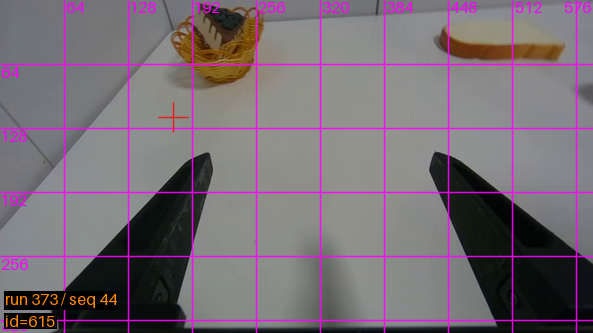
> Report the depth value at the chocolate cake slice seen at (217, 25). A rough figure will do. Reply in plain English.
The camera is 0.38 meters from the chocolate cake slice seen at (217, 25).
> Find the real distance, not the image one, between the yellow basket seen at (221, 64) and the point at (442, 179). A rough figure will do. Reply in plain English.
Around 0.32 meters, point to point.
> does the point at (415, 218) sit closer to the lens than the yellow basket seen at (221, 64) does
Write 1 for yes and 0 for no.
1
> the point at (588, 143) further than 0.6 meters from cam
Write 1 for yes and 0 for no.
0
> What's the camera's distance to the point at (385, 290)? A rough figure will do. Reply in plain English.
Looks like 0.19 meters.
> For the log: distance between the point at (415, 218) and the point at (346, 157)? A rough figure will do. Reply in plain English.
Estimated: 0.08 meters.
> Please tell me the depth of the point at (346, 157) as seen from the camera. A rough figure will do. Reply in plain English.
Estimated at 0.28 meters.
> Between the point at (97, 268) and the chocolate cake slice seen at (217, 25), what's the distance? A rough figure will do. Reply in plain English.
Around 0.38 meters.
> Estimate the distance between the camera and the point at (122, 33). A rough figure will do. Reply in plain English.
The depth is 0.42 meters.
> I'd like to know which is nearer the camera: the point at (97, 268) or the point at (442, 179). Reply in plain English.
Going with the point at (97, 268).
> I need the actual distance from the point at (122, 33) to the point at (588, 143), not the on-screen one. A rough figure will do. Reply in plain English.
Just about 0.57 meters.
